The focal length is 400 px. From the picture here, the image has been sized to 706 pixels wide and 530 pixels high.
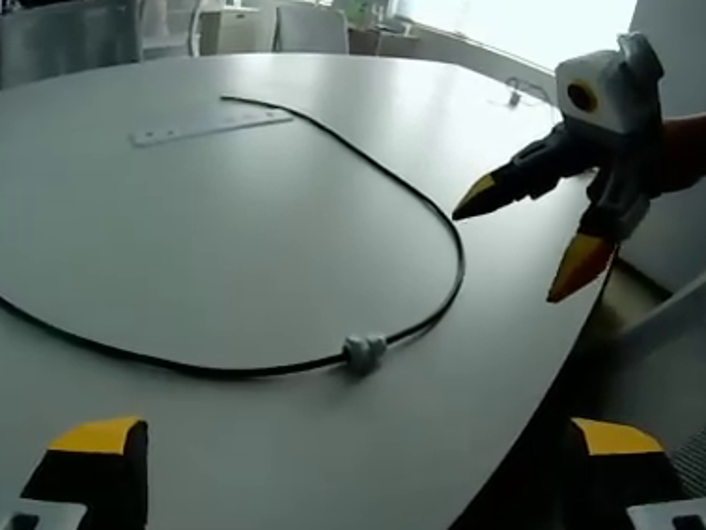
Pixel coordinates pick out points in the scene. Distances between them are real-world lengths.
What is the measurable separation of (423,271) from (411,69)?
1316 millimetres

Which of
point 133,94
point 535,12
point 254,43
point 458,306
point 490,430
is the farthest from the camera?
point 254,43

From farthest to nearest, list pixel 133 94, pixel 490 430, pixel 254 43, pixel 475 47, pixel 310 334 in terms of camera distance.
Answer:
pixel 254 43
pixel 475 47
pixel 133 94
pixel 310 334
pixel 490 430

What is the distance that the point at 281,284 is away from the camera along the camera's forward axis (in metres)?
0.348

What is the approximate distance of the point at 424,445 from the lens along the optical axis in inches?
9.88

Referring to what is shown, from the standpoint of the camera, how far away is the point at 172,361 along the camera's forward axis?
256 mm

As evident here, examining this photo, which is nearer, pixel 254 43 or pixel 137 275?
pixel 137 275

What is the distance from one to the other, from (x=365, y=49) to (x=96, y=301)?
2.689 metres

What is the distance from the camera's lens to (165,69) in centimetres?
86.9

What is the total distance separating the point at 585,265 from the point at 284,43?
1.880 meters

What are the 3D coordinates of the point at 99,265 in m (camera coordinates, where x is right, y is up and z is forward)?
(-0.233, -0.003, 0.311)

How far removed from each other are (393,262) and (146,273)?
0.797ft

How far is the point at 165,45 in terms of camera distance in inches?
89.60

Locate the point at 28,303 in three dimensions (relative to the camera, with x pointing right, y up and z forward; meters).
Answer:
(-0.278, -0.036, 0.254)

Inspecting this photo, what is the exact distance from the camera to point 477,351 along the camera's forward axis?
33.0 centimetres

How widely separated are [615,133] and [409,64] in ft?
5.248

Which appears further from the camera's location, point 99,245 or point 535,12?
point 535,12

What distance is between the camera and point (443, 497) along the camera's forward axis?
0.220 m

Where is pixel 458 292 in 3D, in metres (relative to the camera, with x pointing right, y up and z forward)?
(0.105, -0.027, 0.385)

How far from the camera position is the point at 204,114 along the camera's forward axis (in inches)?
25.26

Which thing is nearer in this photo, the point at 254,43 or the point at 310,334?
the point at 310,334

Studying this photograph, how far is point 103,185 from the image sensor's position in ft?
1.342

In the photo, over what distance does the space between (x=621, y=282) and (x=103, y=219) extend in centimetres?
253.5
